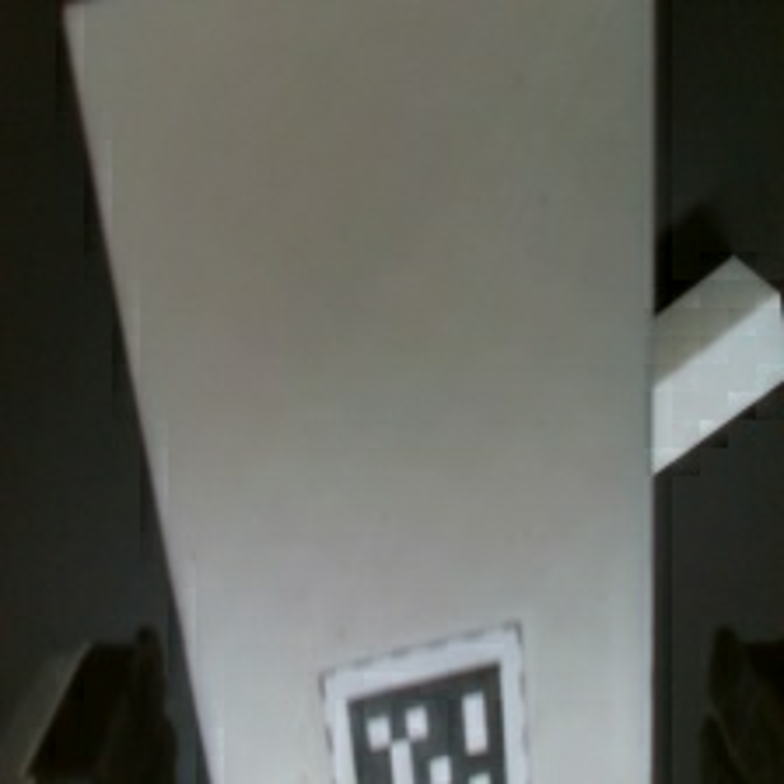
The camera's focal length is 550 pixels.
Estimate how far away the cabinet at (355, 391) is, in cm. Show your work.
Real span ≈ 5.7 cm
Edges: (138, 391), (645, 391)
Span in the image = 645 - 138 = 507 px
Distance = focal length × real span / span in the image = 550 × 5.7 / 507 = 6.2 cm
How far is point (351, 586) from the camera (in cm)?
6.8
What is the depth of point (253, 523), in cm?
6.6
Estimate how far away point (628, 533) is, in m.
0.07
